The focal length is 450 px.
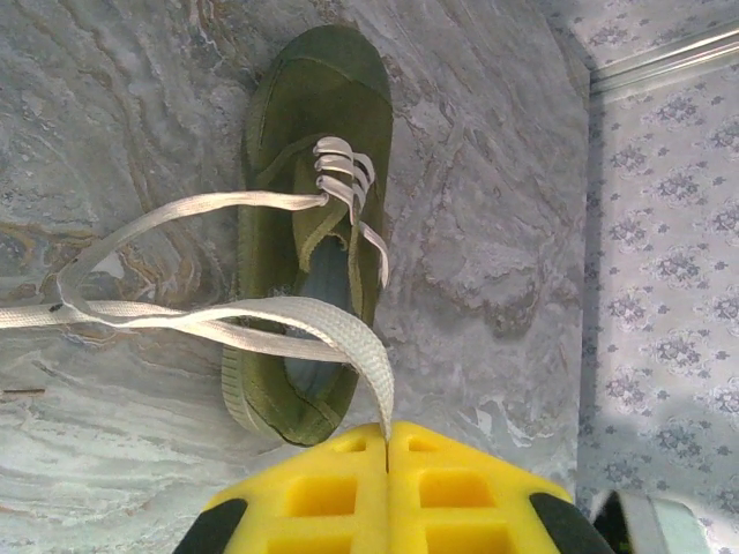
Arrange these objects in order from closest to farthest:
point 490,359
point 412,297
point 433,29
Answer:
point 412,297, point 433,29, point 490,359

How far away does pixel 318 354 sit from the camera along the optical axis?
0.245 metres

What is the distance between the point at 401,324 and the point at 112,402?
0.212 metres

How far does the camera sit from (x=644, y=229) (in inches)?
25.95

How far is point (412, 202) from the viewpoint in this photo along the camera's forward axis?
384mm

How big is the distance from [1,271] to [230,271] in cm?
10.6

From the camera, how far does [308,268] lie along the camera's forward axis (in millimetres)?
255

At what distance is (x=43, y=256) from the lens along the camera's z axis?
0.674 ft

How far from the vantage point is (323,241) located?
250 mm

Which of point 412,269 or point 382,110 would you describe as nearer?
point 382,110

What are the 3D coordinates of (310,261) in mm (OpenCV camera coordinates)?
(-37, -9, 256)

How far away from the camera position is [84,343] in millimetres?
215

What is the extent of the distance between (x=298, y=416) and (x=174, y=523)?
9.0 centimetres

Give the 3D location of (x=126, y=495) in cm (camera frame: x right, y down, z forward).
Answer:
(-12.5, 11.0, 22.5)

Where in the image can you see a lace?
[312, 317]

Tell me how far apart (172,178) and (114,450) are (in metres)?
0.144

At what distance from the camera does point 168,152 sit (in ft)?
0.807

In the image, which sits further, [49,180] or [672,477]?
[672,477]
